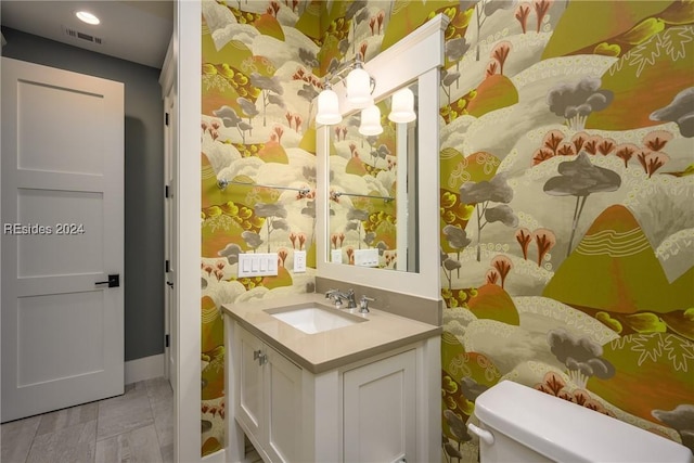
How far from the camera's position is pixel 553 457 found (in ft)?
2.37

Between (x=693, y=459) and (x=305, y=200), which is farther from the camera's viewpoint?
(x=305, y=200)

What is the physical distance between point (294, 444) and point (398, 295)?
2.24ft

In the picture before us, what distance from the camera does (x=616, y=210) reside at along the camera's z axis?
83cm

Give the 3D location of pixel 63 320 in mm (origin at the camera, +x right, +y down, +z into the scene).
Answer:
(-1998, 627, 2168)

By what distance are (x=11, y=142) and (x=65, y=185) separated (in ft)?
1.21

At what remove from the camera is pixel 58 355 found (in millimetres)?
2145

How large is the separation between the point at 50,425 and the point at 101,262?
106 centimetres

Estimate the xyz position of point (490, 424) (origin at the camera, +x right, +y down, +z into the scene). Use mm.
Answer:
(397, 534, 851)

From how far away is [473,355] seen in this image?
1.15 m

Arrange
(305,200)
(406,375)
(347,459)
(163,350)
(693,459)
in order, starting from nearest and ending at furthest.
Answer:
(693,459) → (347,459) → (406,375) → (305,200) → (163,350)

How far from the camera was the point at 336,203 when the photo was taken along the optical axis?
1.79 m

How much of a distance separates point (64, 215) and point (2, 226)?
30cm

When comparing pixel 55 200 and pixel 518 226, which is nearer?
pixel 518 226

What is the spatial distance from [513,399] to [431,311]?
0.40 meters

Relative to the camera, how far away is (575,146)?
905mm

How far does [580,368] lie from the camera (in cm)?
89

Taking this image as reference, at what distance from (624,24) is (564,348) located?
916 mm

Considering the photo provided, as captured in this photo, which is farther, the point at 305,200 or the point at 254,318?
the point at 305,200

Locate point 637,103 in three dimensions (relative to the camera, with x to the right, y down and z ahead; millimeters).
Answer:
(759, -335, 805)

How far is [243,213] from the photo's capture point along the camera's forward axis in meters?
1.67

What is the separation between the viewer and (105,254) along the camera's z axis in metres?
2.29

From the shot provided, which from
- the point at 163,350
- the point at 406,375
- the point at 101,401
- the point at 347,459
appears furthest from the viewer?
the point at 163,350
